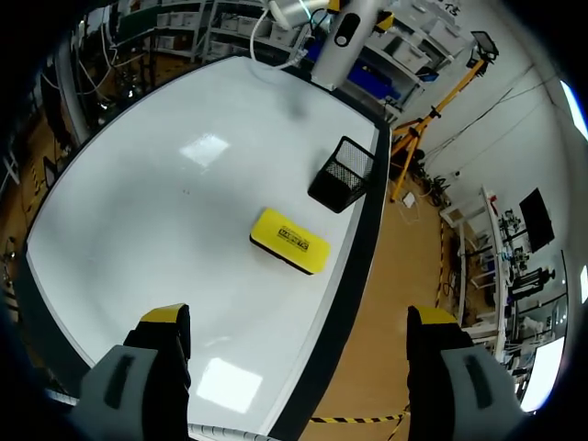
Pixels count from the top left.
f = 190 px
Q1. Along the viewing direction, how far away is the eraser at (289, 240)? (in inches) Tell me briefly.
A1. Approximately 10.4 in.

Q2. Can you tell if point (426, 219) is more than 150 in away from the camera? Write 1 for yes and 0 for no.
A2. 0

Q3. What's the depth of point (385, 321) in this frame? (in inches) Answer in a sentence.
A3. The camera is 47.1 in from point (385, 321).

